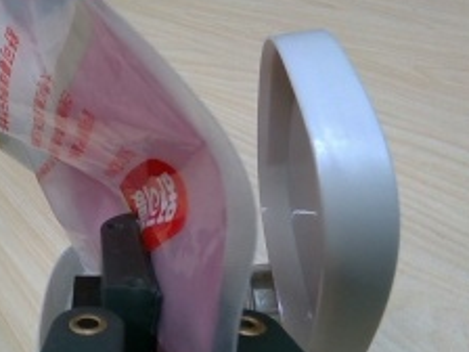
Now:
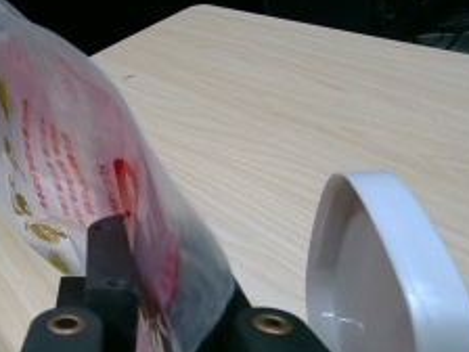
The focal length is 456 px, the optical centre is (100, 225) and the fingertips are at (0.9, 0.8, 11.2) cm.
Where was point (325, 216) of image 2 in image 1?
[267, 101]
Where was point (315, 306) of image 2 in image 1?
[270, 206]
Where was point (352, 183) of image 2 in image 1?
[278, 47]
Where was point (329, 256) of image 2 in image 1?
[280, 152]
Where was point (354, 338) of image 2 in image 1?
[306, 231]
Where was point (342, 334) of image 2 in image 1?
[296, 228]
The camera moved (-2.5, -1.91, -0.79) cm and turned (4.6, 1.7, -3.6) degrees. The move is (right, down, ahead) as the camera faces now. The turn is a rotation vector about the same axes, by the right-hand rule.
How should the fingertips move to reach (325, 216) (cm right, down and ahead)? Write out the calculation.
In image 1: (267, 101)
Lens distortion: small
Corrected for the turn = (267, 101) rotated by (-4.6, -1.7, 3.6) degrees = (255, 151)
Parallax in x = 255 − 325 = -70 px
Pixels from centre = 255 − 100 = 155 px
Depth = (focal length × move right − pixels from centre × move ahead) ÷ parallax = (456 × (-2.5) − 155 × (-0.79)) ÷ (-70) = (-1140 − (-122.45)) ÷ (-70) = -1017.55 ÷ (-70) = 14.5 cm
Right of the camera = (x − centre x) × depth ÷ focal length = (325 − 100) × 14.5 ÷ 456 = 7.2 cm
Down from the camera = (y − centre y) × depth ÷ focal length = (216 − 225) × 14.5 ÷ 456 = -0.3 cm
Offset = (right, down, depth) − fingertips = (7.2, -0.3, 14.5) − (0.9, 0.8, 11.2) = (6.3, -1.1, 3.3) cm
Is that point where the fingertips would close? no
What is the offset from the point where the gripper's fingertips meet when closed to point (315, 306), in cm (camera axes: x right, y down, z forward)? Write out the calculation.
In image 1: (270, 206)
Lens distortion: small
Corrected for the turn = (270, 206) rotated by (-4.6, -1.7, 3.6) degrees = (255, 253)
Parallax in x = 255 − 315 = -60 px
Pixels from centre = 255 − 100 = 155 px
Depth = (focal length × move right − pixels from centre × move ahead) ÷ parallax = (456 × (-2.5) − 155 × (-0.79)) ÷ (-60) = (-1140 − (-122.45)) ÷ (-60) = -1017.55 ÷ (-60) = 17.0 cm
Right of the camera = (x − centre x) × depth ÷ focal length = (315 − 100) × 17.0 ÷ 456 = 8.0 cm
Down from the camera = (y − centre y) × depth ÷ focal length = (306 − 225) × 17.0 ÷ 456 = 3.0 cm
Offset = (right, down, depth) − fingertips = (8.0, 3.0, 17.0) − (0.9, 0.8, 11.2) = (7.1, 2.2, 5.8) cm
Is that point where the fingertips would close? no
